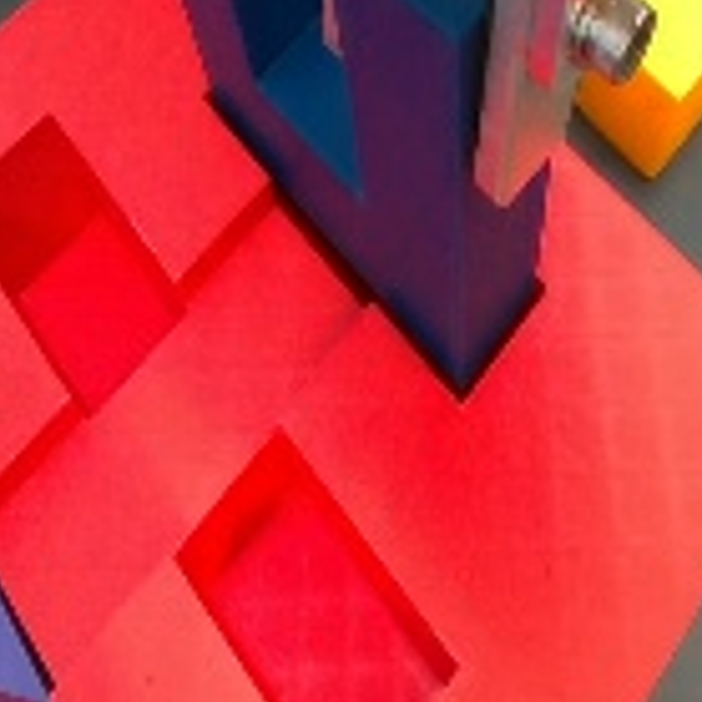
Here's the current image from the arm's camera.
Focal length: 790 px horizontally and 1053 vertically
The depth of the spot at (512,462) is 7.6 in.
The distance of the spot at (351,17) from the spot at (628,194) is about 6.6 in.
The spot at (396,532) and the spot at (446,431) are 0.9 in apart.
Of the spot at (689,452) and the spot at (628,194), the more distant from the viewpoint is the spot at (628,194).
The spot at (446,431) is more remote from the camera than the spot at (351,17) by 2.4 in.
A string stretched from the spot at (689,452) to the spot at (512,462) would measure 1.7 in.
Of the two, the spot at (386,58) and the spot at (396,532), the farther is the spot at (396,532).
